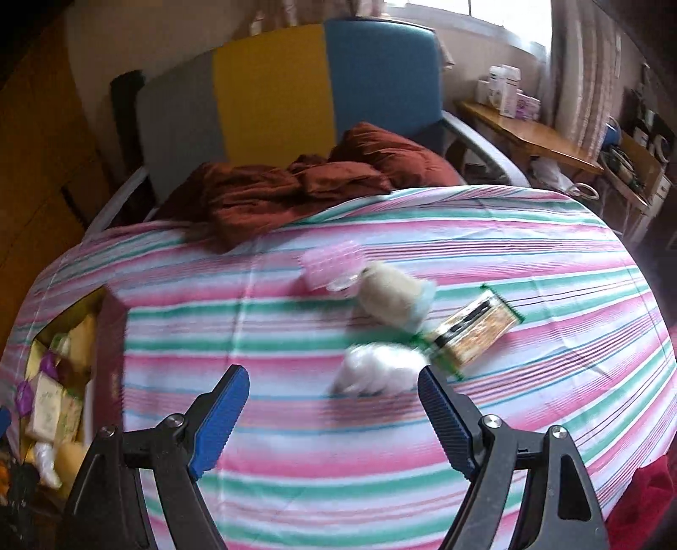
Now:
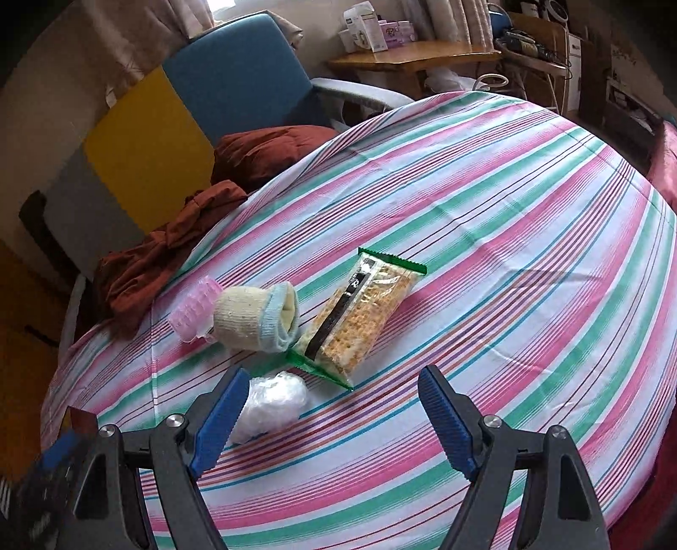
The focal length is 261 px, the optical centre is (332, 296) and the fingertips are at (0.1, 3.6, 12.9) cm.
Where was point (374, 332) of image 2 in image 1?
[486, 346]
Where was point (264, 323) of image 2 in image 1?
[417, 305]
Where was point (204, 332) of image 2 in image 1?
[339, 286]
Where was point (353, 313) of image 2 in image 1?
[476, 328]
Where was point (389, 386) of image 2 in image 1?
[479, 388]
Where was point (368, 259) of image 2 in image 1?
[493, 296]
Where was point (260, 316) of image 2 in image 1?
[416, 298]
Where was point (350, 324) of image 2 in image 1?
[473, 335]
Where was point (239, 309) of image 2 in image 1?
[397, 284]
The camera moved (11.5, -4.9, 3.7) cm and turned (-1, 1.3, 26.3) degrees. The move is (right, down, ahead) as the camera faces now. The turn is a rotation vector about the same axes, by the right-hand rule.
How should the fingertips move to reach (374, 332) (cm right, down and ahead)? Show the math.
Same point in image 1: (486, 346)
Lens distortion: too large to triangulate
Depth by eye ≈ 17.5 cm
Right of the camera = (x - centre x) * depth / focal length = (374 - 332) * 17.5 / 261 = 2.8 cm
Down from the camera = (y - centre y) * depth / focal length = (332 - 296) * 17.5 / 261 = 2.4 cm
From the fingertips = (right, down, depth) - fingertips = (2.8, 2.4, 17.5) - (0.1, 3.6, 12.9) = (2.7, -1.2, 4.6) cm
Would closing now pinch that exact spot? no
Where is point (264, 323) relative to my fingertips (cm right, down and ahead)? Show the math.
Same point in image 1: (417, 305)
Lens distortion: small
Corrected for the turn = (417, 305) rotated by (1, -1.3, -26.3) degrees = (405, 264)
Parallax in x = 405 - 264 = 141 px
Pixels from centre = 405 - 332 = 73 px
Depth = (focal length * move right - pixels from centre * move ahead) / parallax = (261 * 11.5 - 73 * 3.7) / 141 = (3001.5 - 270.1) / 141 = 2731.4 / 141 = 19.4 cm
Right of the camera ≈ -5.2 cm
Down from the camera ≈ 2.1 cm
From the fingertips = (right, down, depth) - fingertips = (-5.2, 2.1, 19.4) - (0.1, 3.6, 12.9) = (-5.3, -1.5, 6.5) cm
Would closing now pinch that exact spot? no
